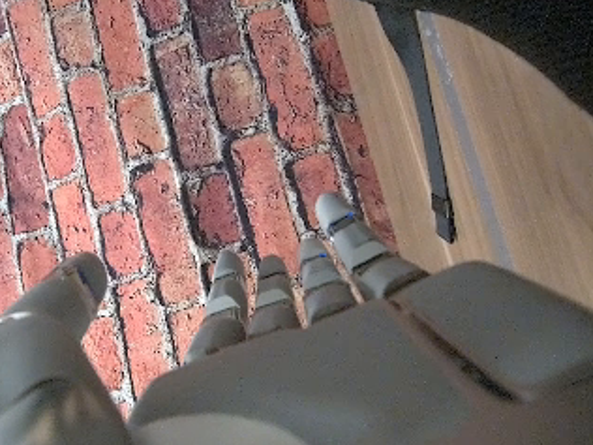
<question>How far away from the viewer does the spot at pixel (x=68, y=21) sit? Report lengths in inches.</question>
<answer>22.6 inches</answer>
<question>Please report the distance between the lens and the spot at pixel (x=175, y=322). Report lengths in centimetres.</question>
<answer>52.6 centimetres</answer>
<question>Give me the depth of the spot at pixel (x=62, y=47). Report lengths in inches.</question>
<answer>22.4 inches</answer>
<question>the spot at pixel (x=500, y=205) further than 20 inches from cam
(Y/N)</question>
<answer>N</answer>
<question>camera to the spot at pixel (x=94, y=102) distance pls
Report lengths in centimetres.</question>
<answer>55.8 centimetres</answer>
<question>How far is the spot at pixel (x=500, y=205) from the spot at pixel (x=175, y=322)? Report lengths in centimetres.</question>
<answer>39.2 centimetres</answer>
